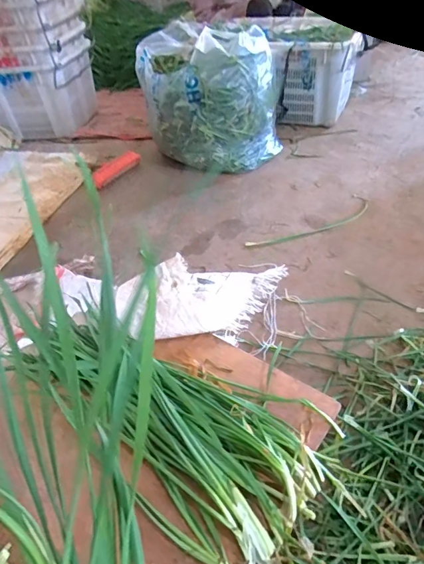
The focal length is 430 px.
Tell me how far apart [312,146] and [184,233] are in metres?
0.814

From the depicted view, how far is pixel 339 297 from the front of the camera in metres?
1.170

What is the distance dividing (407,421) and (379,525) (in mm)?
209

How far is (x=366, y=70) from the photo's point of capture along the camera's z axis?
8.300ft

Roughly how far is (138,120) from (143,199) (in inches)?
34.50

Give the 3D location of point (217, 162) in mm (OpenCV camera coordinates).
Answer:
(23, -481, 1737)

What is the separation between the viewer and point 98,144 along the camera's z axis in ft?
7.062

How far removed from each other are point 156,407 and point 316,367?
22.94 inches

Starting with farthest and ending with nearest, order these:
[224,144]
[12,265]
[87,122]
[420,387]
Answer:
[87,122]
[224,144]
[12,265]
[420,387]

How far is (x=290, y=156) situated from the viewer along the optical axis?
183.2cm

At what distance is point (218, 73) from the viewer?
1.556 m

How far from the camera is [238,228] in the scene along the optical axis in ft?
4.815

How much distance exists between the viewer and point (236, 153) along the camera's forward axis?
1.727 meters

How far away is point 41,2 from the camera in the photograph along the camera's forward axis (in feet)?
6.319

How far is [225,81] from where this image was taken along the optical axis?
61.98 inches

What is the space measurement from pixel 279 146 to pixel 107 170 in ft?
2.429

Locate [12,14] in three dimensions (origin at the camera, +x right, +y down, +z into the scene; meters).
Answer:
(-0.915, -1.230, 1.983)

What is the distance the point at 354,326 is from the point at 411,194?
0.697 m

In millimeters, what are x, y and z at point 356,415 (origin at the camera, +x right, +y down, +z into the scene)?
(298, 275, 890)

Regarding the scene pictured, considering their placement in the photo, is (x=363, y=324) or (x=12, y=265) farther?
(x=12, y=265)

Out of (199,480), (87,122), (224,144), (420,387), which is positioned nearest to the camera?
(199,480)

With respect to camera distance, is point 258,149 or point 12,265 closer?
point 12,265

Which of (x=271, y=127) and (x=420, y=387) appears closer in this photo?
(x=420, y=387)
